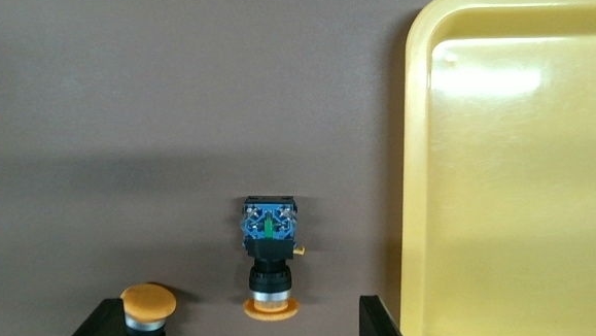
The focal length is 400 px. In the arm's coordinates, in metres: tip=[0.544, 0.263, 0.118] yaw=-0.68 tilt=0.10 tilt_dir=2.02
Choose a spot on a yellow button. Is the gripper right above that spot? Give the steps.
Yellow button: pixel (272, 256)
Spot straight below the gripper: (263, 241)
Offset right in the image ≈ 0.005 m
Offset up in the image ≈ -0.010 m
Image right, in the arm's axes = (cos(yaw), sin(yaw)) = (cos(-0.68), sin(-0.68)) = (0.778, -0.629)
Image up, in the arm's axes = (-sin(yaw), cos(yaw)) = (0.629, 0.778)
Move = offset right × image right + offset up × image up = 0.005 × (0.778, -0.629) + (-0.010) × (0.629, 0.778) = (-0.002, -0.011) m
New position = tip + move = (0.544, 0.263) + (-0.002, -0.011) = (0.542, 0.252) m
Distance to move = √((-0.002)² + (-0.011)²) = 0.011 m
Lined up (within 0.02 m)? 0.011 < 0.02, so yes
